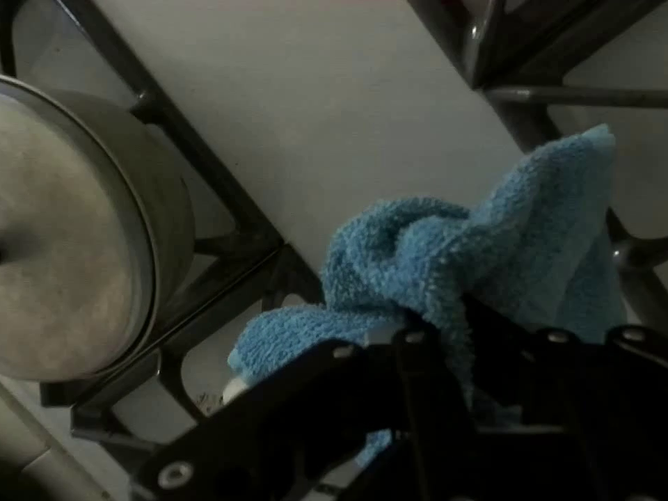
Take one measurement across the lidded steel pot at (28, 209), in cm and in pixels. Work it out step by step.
Actual span ≈ 15.4 cm
Opposite edges: (45, 92), (45, 383)
Apparent span = 383 − 92 = 291 px
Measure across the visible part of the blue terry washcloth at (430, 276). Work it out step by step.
Actual span ≈ 5.9 cm
Opposite edges: (403, 199), (474, 395)
Apparent span = √((474 − 403)² + (395 − 199)²) = 208 px
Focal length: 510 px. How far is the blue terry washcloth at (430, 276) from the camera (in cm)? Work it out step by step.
Distance = focal length × actual span / apparent span = 510 × 5.9 / 208 = 14.5 cm
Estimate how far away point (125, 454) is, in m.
0.45
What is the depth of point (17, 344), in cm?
27.2
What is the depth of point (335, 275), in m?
0.16
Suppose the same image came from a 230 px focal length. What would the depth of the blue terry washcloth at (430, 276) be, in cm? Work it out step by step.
Distance = focal length × actual span / apparent span = 230 × 5.9 / 208 = 6.5 cm
